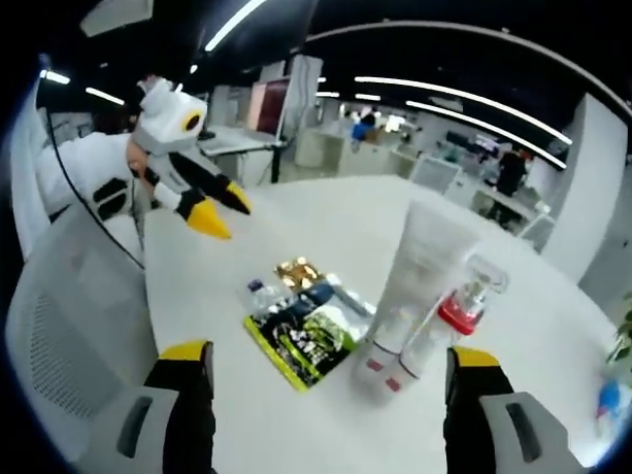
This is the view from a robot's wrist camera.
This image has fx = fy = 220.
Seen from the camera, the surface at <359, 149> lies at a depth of 2.637 metres.
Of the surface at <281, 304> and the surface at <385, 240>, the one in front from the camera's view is the surface at <281, 304>.
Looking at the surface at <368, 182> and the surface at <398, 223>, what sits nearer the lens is the surface at <398, 223>.
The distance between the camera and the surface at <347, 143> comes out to 2.734 metres.
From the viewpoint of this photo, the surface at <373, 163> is 2.553 metres away.
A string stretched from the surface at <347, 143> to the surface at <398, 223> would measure 2.491 metres.
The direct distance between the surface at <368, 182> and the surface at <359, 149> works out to 1.990 metres.
